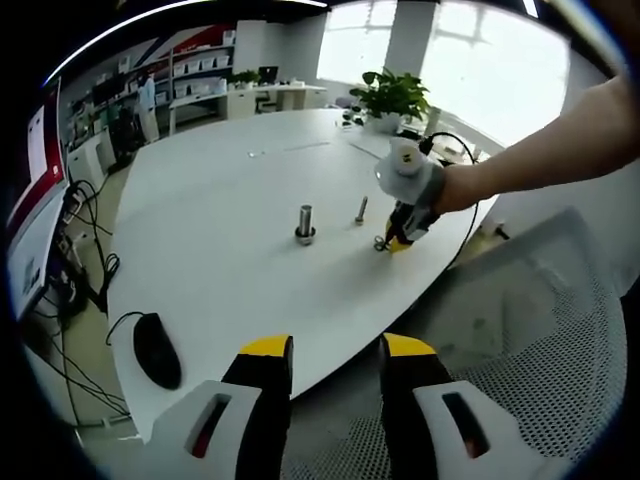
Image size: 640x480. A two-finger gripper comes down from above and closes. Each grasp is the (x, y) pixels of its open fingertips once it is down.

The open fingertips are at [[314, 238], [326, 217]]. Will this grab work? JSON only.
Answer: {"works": false, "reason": "misses"}

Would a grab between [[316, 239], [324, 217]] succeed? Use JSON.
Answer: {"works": false, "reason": "misses"}

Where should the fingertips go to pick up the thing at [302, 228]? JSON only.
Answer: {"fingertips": [[287, 225], [323, 224]]}

